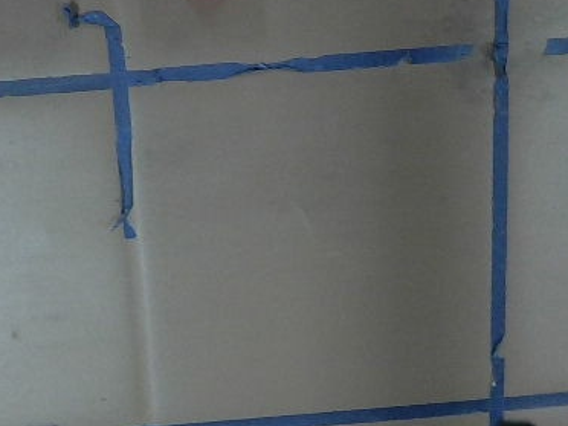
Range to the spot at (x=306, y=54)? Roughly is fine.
44 cm
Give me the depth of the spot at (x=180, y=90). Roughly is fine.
44 cm
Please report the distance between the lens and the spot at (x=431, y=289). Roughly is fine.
49 cm
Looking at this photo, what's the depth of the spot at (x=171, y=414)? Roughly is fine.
49 cm
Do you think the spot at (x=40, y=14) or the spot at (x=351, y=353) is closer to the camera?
The spot at (x=40, y=14)
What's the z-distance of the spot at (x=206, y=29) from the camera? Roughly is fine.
43 cm
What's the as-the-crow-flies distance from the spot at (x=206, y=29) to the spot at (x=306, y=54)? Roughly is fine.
6 cm
